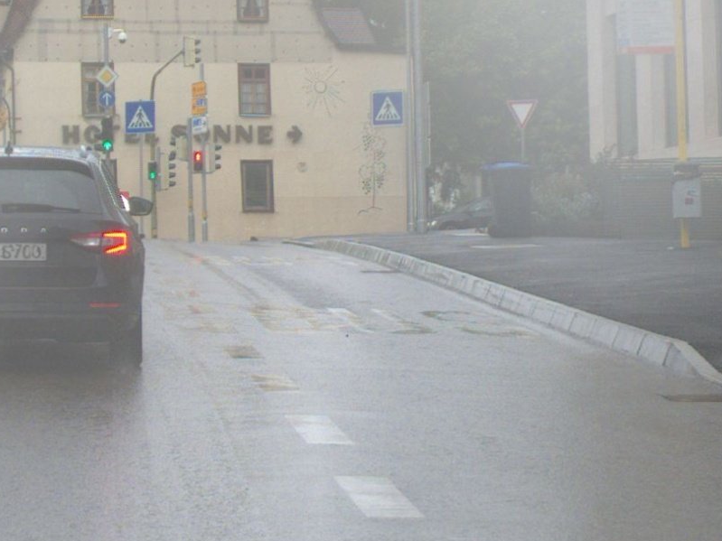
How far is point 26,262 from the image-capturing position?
18984 mm

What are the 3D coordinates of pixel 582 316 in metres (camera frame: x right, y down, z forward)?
(1.94, 0.40, 27.31)

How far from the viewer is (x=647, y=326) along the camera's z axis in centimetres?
2402

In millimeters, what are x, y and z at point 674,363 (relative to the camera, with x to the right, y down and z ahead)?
(2191, 648, 21861)

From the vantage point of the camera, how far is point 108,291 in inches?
751

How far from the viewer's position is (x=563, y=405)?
18.0 m

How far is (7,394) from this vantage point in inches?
709

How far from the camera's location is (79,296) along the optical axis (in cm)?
1901

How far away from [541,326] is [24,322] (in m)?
7.76

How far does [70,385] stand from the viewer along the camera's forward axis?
1846 cm

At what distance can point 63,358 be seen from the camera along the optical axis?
63.2ft

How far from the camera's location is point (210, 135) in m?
79.0

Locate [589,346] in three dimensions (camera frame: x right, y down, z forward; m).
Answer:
(1.73, 0.57, 23.63)
